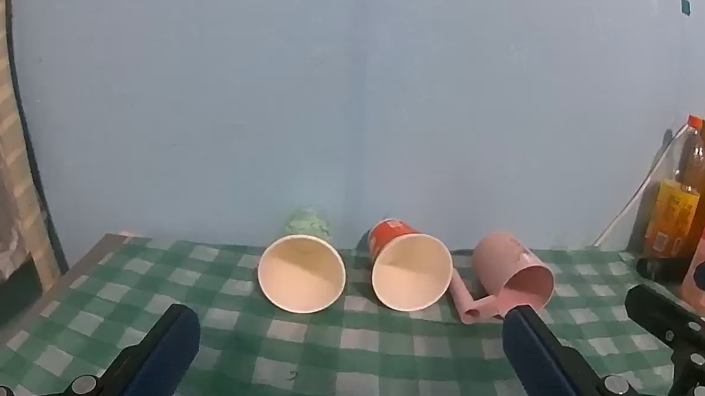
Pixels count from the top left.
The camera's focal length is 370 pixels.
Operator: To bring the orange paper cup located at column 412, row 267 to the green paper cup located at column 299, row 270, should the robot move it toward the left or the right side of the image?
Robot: left
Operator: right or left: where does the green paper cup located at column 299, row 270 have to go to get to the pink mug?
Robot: right
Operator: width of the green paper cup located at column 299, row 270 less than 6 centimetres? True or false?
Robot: false
